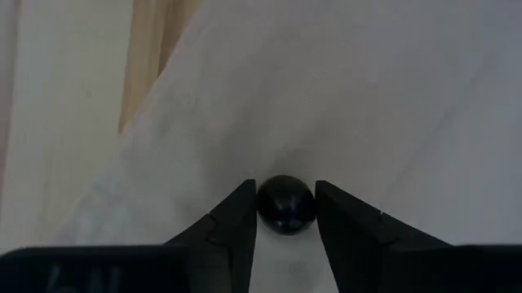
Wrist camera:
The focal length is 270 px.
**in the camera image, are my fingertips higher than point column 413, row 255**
yes

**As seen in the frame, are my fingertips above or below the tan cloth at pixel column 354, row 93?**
below

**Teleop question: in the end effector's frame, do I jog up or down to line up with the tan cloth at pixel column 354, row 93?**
up

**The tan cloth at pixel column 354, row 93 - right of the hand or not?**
yes

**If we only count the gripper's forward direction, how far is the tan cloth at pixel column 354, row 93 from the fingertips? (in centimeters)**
roughly 1.8 centimeters

